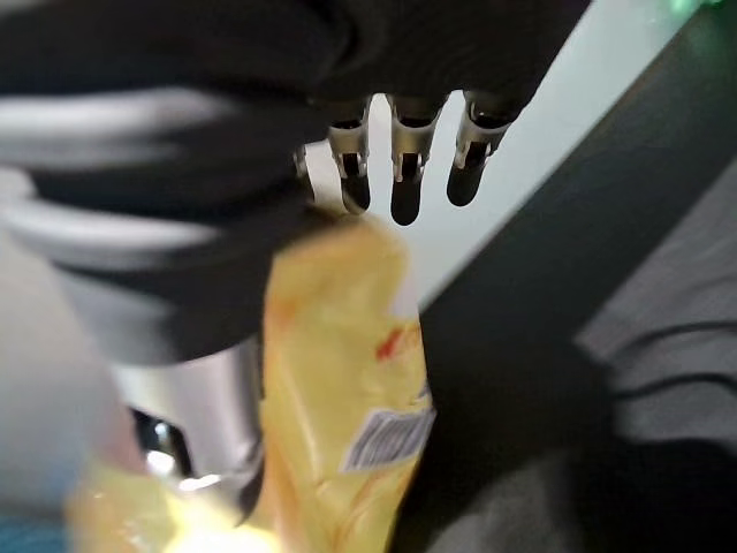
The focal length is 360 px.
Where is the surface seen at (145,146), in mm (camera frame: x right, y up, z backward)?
(-25, 18, -44)

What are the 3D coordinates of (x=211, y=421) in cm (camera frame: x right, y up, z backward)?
(-2.9, -2.6, -7.5)

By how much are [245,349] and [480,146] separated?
117 mm

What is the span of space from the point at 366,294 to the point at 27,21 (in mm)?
134

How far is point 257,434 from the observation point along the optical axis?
84 mm

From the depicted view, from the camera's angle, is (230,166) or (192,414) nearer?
(230,166)

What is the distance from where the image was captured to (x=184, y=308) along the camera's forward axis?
0.062 meters

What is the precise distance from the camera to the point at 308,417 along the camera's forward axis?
5.95 inches

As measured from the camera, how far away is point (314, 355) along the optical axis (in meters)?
0.152

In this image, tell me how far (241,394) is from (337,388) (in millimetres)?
86

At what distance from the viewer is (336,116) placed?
0.129 metres

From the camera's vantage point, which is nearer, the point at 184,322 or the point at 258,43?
the point at 258,43

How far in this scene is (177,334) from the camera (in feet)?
0.213

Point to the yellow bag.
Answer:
[333, 379]

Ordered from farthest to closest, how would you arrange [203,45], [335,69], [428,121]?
1. [428,121]
2. [335,69]
3. [203,45]

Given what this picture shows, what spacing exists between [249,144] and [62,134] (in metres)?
0.021

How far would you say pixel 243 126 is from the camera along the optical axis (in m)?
0.048

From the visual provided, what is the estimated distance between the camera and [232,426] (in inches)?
3.07
